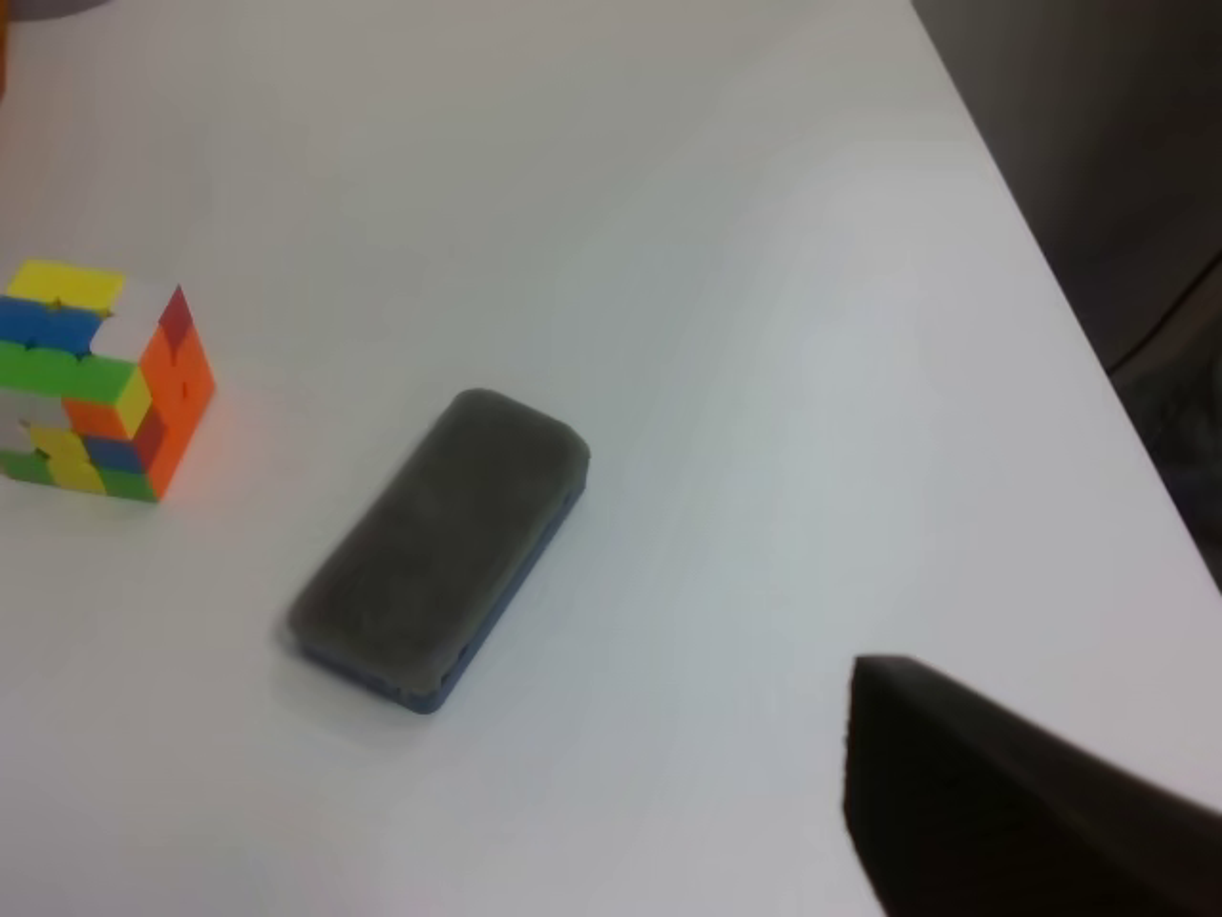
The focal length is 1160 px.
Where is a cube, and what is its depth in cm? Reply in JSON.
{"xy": [96, 383], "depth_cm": 32.8}
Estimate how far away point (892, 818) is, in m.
0.108
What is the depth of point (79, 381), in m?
0.327
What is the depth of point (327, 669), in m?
0.330
